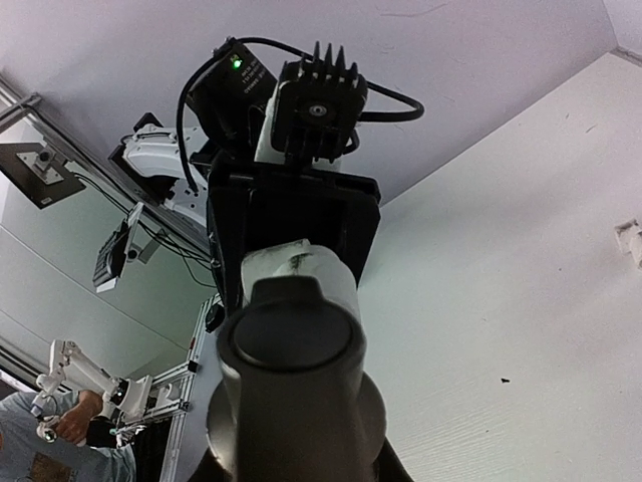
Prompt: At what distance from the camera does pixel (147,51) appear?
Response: The camera is 0.527 m from pixel (147,51).

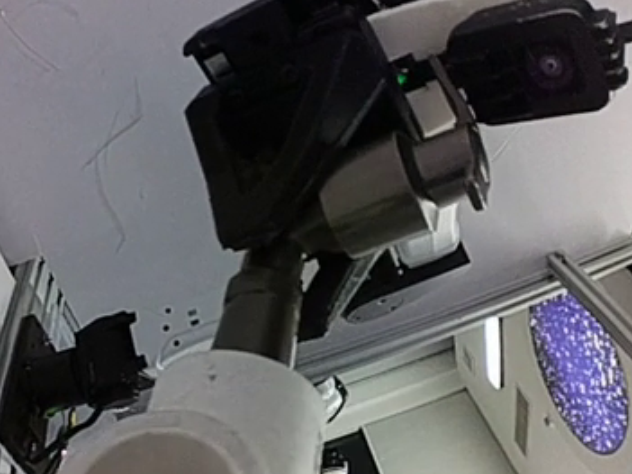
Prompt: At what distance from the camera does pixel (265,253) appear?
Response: The camera is 0.153 m from pixel (265,253).

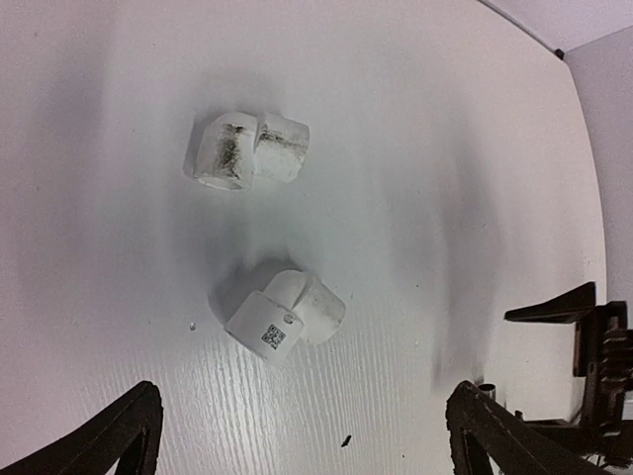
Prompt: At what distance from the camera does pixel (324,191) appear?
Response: The camera is 0.230 m from pixel (324,191).

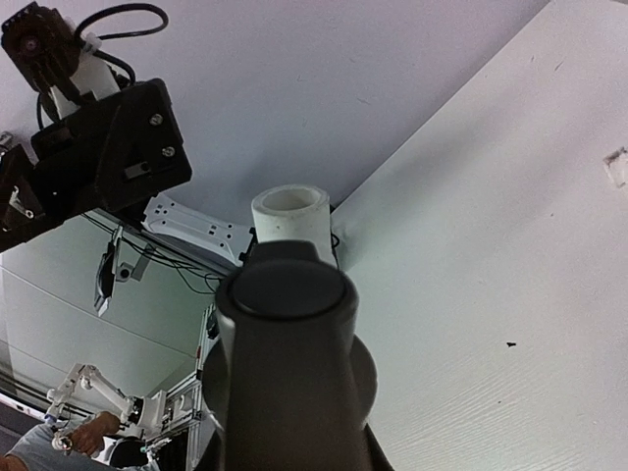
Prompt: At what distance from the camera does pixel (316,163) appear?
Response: The camera is 0.671 m from pixel (316,163).

